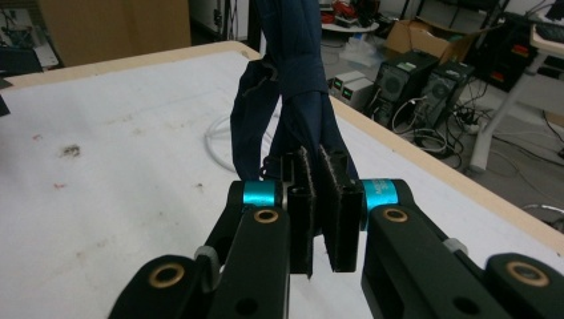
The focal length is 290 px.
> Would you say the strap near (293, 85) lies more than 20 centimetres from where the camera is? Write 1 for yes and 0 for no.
0
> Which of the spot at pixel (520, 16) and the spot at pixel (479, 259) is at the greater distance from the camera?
Farther: the spot at pixel (520, 16)
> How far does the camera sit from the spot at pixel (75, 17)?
It's about 148.5 centimetres away.
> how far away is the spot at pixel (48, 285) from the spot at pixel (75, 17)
It's about 175.7 centimetres.
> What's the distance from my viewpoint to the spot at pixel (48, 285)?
It's about 21.8 centimetres away.
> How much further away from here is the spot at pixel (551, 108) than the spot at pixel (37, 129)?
It's 105.4 centimetres deeper.
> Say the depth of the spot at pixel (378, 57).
That's 259.2 centimetres.
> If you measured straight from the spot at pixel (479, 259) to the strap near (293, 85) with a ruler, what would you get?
Straight line: 28.8 centimetres.
